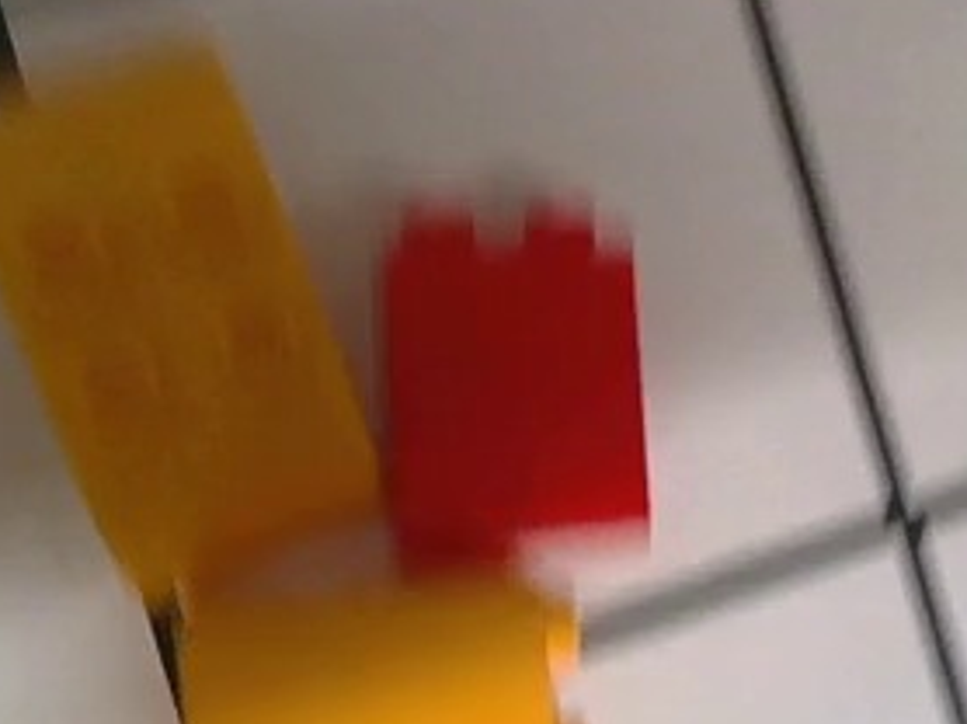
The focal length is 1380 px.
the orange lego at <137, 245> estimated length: 5.9 centimetres
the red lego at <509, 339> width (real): 3.1 centimetres
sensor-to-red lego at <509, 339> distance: 17.2 centimetres
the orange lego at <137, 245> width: 3.1 centimetres
